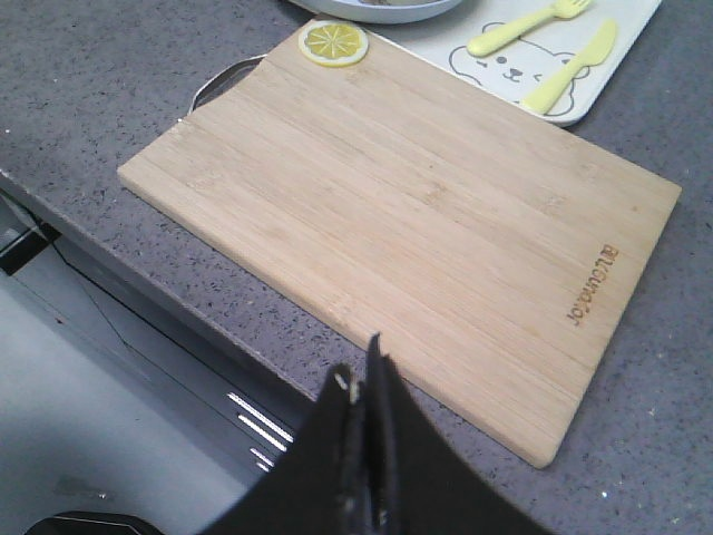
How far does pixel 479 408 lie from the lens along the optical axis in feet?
1.006

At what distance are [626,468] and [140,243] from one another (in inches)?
12.84

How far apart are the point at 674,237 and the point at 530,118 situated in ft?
0.448

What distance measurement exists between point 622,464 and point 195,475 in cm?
93.8

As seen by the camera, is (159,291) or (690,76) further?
(690,76)

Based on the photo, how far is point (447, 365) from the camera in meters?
0.319

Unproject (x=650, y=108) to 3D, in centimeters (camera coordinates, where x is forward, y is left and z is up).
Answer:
(47.6, -25.5, 12.5)

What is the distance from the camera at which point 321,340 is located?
1.112 feet

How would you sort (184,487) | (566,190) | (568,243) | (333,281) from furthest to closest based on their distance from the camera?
(184,487)
(566,190)
(568,243)
(333,281)

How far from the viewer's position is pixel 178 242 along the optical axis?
1.214 feet

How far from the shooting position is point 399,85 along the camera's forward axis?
17.50 inches

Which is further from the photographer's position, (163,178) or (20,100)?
(20,100)

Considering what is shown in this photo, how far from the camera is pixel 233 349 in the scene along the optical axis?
1.131 feet

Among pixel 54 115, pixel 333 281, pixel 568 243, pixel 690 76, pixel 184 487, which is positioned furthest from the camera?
pixel 184 487

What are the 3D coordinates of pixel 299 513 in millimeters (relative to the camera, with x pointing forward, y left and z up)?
(65, 6, -30)

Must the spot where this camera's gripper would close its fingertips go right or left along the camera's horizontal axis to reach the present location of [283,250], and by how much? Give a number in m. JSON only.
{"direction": "left", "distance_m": 0.048}

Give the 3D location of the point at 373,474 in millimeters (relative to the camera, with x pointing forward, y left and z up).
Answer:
(95, -4, -38)

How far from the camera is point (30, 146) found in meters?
0.407

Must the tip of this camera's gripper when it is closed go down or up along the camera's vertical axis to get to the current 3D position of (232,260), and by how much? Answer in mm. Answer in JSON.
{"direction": "up", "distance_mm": 28}

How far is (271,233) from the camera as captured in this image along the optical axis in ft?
1.182

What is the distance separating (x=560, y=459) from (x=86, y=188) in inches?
13.92

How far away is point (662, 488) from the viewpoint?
0.306 metres

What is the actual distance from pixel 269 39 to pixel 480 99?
0.196 metres

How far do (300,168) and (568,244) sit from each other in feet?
0.628

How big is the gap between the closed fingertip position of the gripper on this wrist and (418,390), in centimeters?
21.8

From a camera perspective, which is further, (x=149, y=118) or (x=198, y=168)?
(x=149, y=118)

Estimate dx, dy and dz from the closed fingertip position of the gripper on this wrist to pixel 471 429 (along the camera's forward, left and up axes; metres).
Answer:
(0.200, -0.065, -0.068)
